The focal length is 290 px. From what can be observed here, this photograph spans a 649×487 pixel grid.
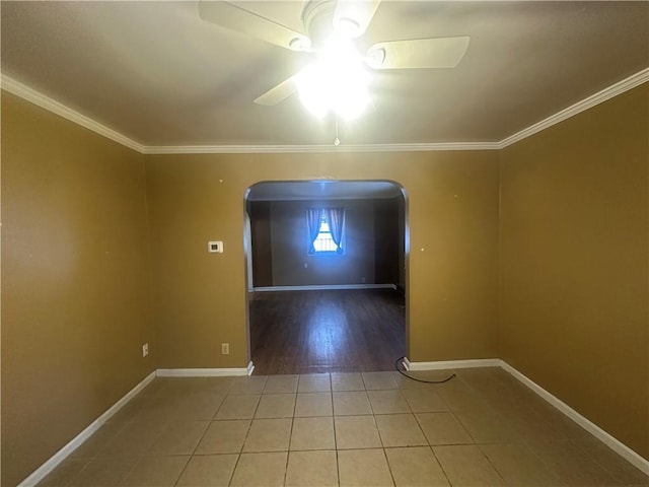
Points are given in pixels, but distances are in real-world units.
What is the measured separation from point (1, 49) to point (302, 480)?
2682 millimetres

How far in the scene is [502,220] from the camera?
2.93 meters

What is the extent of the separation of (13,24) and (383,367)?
3.52m

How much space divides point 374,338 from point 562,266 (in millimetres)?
2397

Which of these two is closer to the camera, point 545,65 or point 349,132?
point 545,65

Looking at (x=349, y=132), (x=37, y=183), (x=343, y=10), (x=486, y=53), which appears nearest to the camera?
(x=343, y=10)

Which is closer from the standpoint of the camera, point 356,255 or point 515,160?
point 515,160

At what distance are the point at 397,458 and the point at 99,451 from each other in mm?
1997

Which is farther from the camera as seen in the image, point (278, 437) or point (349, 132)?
point (349, 132)

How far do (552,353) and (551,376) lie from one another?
20 centimetres

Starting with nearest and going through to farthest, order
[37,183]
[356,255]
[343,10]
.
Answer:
1. [343,10]
2. [37,183]
3. [356,255]

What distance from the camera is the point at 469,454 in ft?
6.18

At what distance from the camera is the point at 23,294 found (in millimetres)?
1638

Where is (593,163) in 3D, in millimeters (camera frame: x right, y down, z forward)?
(1833, -542, 1958)

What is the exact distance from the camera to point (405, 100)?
1922mm

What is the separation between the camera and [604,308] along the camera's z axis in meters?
1.90

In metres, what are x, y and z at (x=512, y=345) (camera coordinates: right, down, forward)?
(1.86, 1.01, 2.85)

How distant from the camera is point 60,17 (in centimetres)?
114

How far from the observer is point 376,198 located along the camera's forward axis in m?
7.67

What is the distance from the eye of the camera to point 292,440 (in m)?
2.03

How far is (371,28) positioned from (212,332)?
2837 mm

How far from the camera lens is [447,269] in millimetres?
2977

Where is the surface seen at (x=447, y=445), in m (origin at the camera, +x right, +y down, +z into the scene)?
(0.84, 1.38, 1.96)
